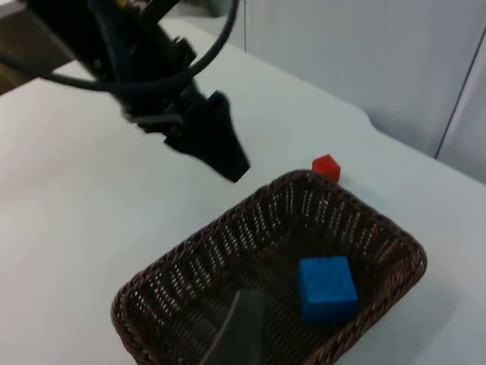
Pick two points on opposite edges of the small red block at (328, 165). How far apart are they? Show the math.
True size ≈ 3.7 cm
Edge pixels: (315, 159), (339, 171)
Apparent size = √((339 - 315)² + (171 - 159)²) = 27 px
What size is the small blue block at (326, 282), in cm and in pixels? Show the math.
True size ≈ 7.0 cm
Edge pixels: (323, 257), (331, 323)
Apparent size = √((331 - 323)² + (323 - 257)²) = 66 px
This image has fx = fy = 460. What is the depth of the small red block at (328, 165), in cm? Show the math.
Distance from the camera = focal length · true size / apparent size = 460 · 3.7 / 27 = 63.0 cm
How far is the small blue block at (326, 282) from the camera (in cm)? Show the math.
Distance from the camera = focal length · true size / apparent size = 460 · 7.0 / 66 = 48.8 cm
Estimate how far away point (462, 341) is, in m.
0.491
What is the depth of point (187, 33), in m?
0.944
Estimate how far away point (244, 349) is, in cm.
8.3
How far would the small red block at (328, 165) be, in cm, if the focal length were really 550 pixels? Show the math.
Distance from the camera = focal length · true size / apparent size = 550 · 3.7 / 27 = 75.4 cm
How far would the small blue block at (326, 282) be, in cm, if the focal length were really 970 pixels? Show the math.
Distance from the camera = focal length · true size / apparent size = 970 · 7.0 / 66 = 102.9 cm
